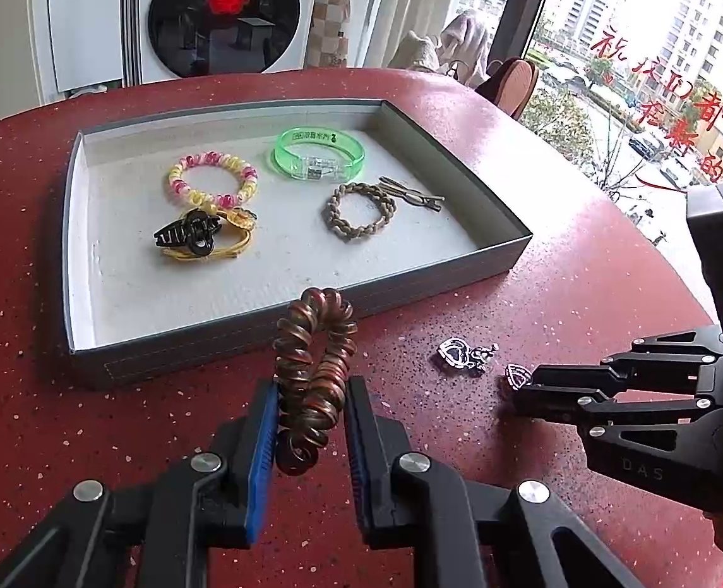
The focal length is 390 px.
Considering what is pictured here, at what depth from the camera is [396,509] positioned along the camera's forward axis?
0.227 feet

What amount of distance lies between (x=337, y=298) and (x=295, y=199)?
0.160 metres

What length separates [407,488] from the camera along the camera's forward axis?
0.242 ft

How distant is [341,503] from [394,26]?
1345 millimetres

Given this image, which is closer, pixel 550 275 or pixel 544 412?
pixel 544 412

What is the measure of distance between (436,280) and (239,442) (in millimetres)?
168

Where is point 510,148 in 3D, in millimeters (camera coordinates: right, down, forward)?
(194, -182, 447)

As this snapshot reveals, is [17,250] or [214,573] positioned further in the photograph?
[17,250]

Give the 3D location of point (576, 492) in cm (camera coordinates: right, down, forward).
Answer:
(12.7, 11.2, 17.9)

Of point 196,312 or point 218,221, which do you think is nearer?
point 196,312

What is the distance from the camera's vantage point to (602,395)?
0.522ft

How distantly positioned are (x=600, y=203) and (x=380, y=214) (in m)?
0.340

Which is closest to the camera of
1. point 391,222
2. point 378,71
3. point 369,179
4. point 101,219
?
point 101,219

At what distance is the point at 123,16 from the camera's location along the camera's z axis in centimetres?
62.7

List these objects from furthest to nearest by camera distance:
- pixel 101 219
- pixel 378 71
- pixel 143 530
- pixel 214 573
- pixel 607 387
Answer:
pixel 378 71 → pixel 101 219 → pixel 607 387 → pixel 214 573 → pixel 143 530

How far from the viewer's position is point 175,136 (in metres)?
0.272

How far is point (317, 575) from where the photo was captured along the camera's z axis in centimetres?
12.9

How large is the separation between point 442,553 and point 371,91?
504mm

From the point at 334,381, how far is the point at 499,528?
62 mm

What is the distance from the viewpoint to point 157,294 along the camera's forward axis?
0.192 meters

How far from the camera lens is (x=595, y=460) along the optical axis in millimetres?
131

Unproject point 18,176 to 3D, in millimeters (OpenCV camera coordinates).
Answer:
(-290, -102, 225)

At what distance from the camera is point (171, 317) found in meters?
0.186
